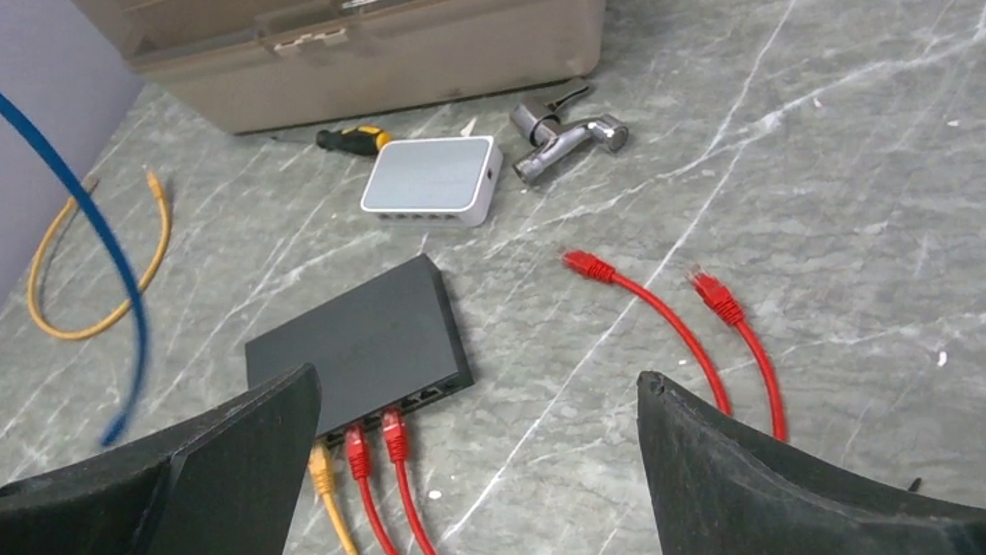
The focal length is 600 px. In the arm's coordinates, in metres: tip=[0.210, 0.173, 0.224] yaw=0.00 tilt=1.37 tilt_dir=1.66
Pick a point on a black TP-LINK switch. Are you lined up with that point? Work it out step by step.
Black TP-LINK switch: pixel (376, 338)
Going straight down, the gripper lands at: (636, 515)
Error right in the picture ≈ -0.160 m
Error up in the picture ≈ 0.120 m
Picture right, in the arm's axes = (cos(yaw), sin(yaw)) = (cos(0.00), sin(0.00)) = (1.000, 0.000)
Picture up, in the arm's axes = (-sin(yaw), cos(yaw)) = (0.000, 1.000)
Move = error right * picture right + error up * picture up = -0.160 * (1.000, 0.000) + 0.120 * (0.000, 1.000) = (-0.160, 0.120) m
Goal = tip + move = (0.210, 0.173) + (-0.160, 0.120) = (0.050, 0.293) m
Length of the move = sqrt((-0.160)^2 + 0.120^2) = 0.200 m
Lined up (within 0.02 m)? 0.200 >= 0.02, so no
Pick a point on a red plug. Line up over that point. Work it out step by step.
Red plug: pixel (393, 417)
Going straight down, the gripper lands at: (636, 515)
Error right in the picture ≈ -0.147 m
Error up in the picture ≈ 0.066 m
Picture right, in the arm's axes = (cos(yaw), sin(yaw)) = (cos(0.00), sin(0.00)) = (1.000, 0.000)
Picture up, in the arm's axes = (-sin(yaw), cos(yaw)) = (0.000, 1.000)
Move = error right * picture right + error up * picture up = -0.147 * (1.000, 0.000) + 0.066 * (0.000, 1.000) = (-0.147, 0.066) m
Goal = tip + move = (0.210, 0.173) + (-0.147, 0.066) = (0.063, 0.239) m
Length of the move = sqrt((-0.147)^2 + 0.066^2) = 0.161 m
Lined up before the move (within 0.02 m)? 0.161 >= 0.02, so no
